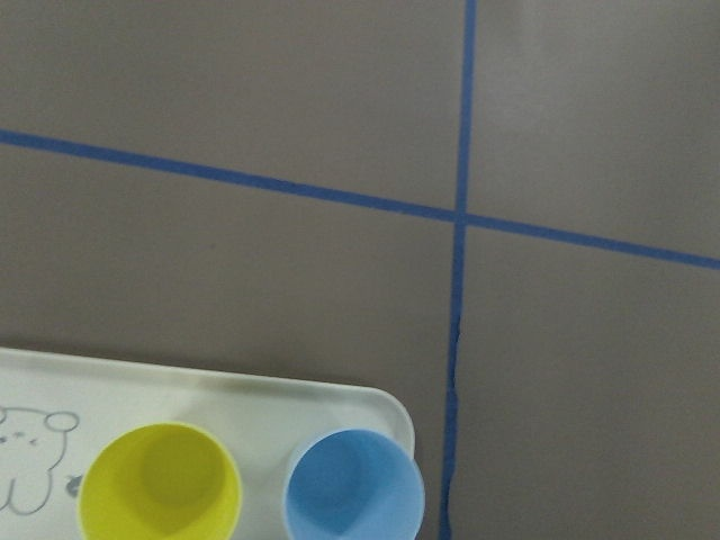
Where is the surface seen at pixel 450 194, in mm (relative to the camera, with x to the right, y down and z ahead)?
(75, -66, 437)

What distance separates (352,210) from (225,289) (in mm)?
115

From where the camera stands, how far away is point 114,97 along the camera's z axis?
0.38 m

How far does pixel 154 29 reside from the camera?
1.333 ft

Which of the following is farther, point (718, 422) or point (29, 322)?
point (718, 422)

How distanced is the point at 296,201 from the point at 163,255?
105 millimetres

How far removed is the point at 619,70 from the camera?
51.5 cm

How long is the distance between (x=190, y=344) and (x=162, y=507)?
0.10 meters

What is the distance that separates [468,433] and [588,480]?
0.355 feet

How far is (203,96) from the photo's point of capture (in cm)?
40.1

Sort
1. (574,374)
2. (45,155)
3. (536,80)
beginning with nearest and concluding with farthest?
(45,155) → (574,374) → (536,80)

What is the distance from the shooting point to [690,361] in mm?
460

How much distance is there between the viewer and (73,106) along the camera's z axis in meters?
0.38

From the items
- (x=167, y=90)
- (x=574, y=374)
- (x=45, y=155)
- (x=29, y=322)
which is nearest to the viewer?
(x=29, y=322)

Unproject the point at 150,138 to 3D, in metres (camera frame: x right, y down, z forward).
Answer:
(-0.155, -0.099, 0.385)

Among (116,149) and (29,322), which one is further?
(116,149)

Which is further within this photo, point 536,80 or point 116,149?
point 536,80

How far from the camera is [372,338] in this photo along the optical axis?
0.39 metres

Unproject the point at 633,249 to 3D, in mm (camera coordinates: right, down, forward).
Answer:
(246, -21, 471)

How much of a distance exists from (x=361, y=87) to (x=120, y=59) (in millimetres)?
187

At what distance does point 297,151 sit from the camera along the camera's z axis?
41.2 cm

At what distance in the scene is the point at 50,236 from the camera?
0.35 m

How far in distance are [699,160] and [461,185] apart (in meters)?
0.26
